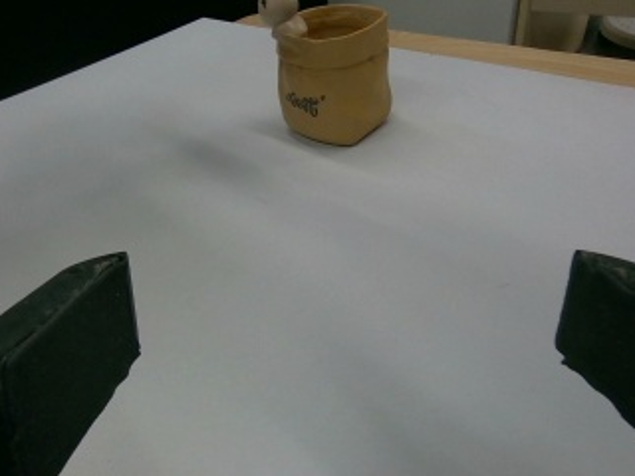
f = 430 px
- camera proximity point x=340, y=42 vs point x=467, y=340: point x=467, y=340
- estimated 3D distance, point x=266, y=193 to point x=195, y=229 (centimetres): 5.2
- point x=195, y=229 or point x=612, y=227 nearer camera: point x=612, y=227
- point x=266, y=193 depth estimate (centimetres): 28.7
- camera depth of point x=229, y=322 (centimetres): 21.0
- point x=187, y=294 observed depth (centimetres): 22.8
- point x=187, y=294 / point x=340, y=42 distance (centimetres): 17.6
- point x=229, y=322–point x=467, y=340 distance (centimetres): 11.0
